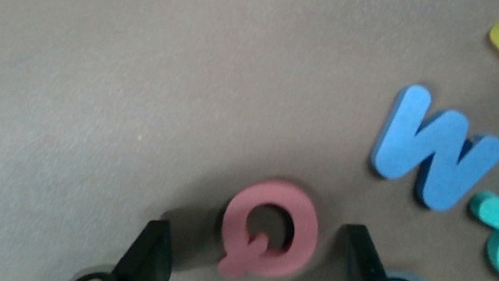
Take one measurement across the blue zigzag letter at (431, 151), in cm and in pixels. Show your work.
Actual size ≈ 3.6 cm
Edges: (388, 121), (476, 182)
Size in the image = √((476 - 388)² + (182 - 121)²) = 107 px
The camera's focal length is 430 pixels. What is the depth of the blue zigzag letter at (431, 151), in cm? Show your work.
Distance = focal length × actual size / size in the image = 430 × 3.6 / 107 = 14.5 cm
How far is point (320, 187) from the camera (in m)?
0.151
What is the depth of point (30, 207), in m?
0.153
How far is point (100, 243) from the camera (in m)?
0.153
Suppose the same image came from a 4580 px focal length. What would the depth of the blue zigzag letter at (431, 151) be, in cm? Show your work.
Distance = focal length × actual size / size in the image = 4580 × 3.6 / 107 = 154.1 cm
